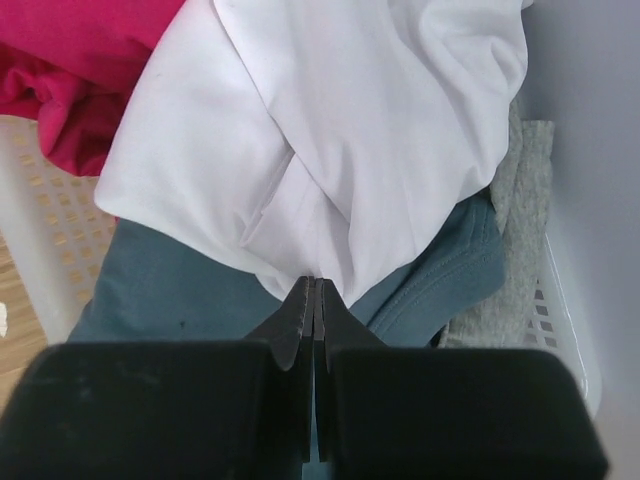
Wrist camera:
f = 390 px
Tell me the distance from the camera to pixel (223,135). In cm, please. Just the number.
16.3

Tell me the distance from the camera to pixel (242,58). In cm, please. Just the number.
16.1

Tell me the distance from the camera to pixel (219,16). In cm, please. Just the number.
15.6

Tell me the distance from the camera to pixel (585,165). In cm, please. Just the number.
19.1

Tell me the distance from the camera to pixel (344,315). In cm, please. Just the number.
10.2

Tell me the distance from the camera to pixel (346,332). In cm, please. Just the number.
9.0

Distance of pixel (154,165) from the lens? In cm, please. Just the number.
15.9

